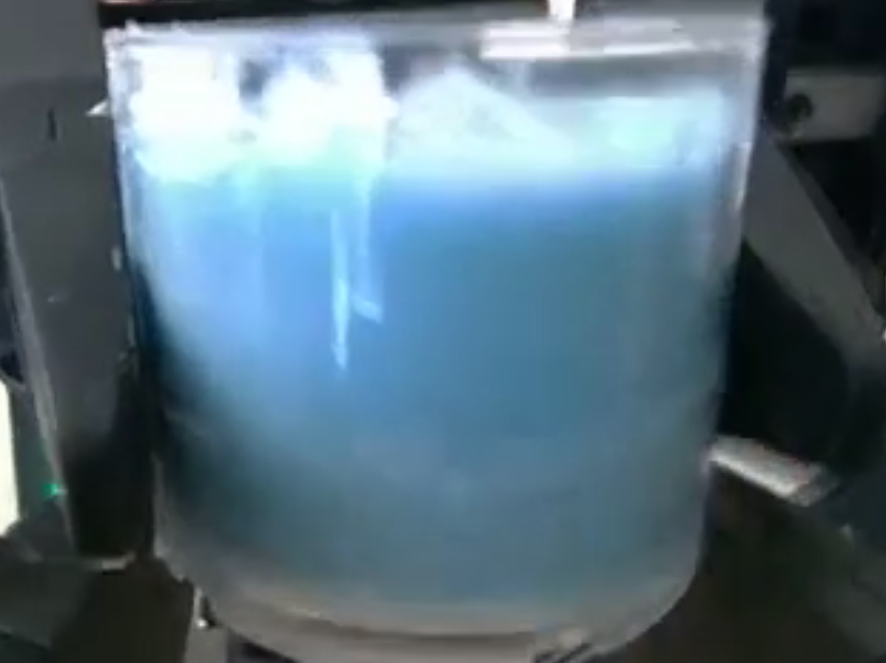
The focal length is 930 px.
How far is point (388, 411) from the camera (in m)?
0.07
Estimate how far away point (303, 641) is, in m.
0.07
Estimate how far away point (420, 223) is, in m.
0.06
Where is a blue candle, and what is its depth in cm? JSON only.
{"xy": [431, 226], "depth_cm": 6.3}
